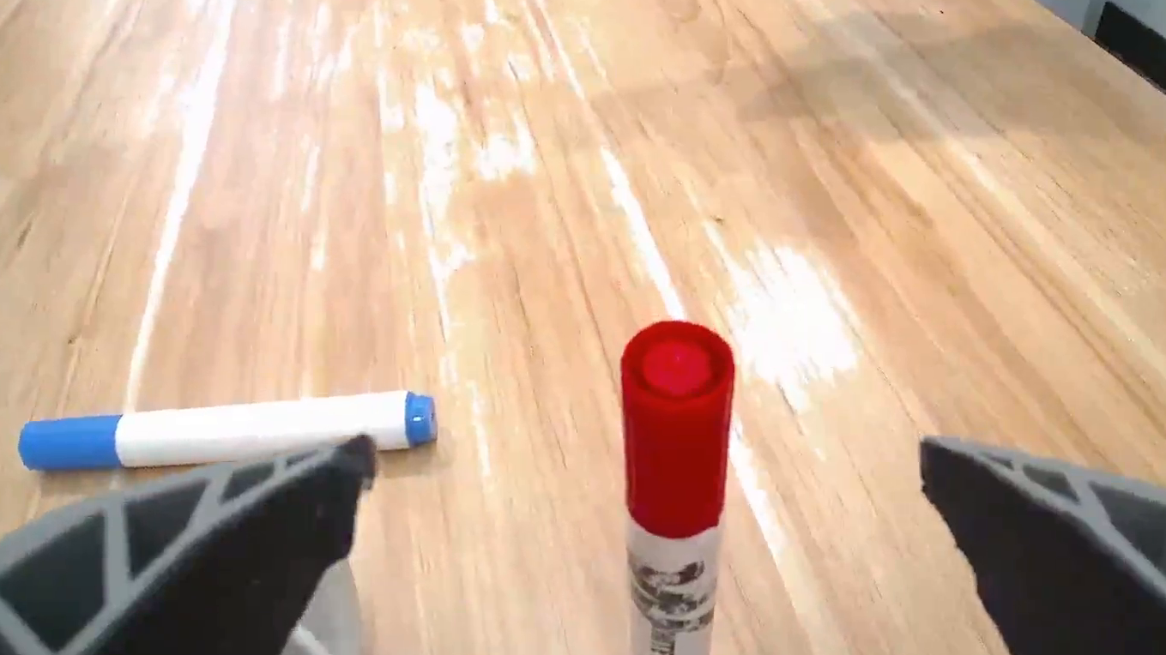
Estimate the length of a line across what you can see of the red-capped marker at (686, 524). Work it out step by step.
Actual size ≈ 1.5 cm
Endpoints: (628, 524), (719, 524)
Size in pixels = 719 - 628 = 91 px
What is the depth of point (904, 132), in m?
0.409
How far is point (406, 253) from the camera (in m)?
0.336
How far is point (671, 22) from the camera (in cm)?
49.8
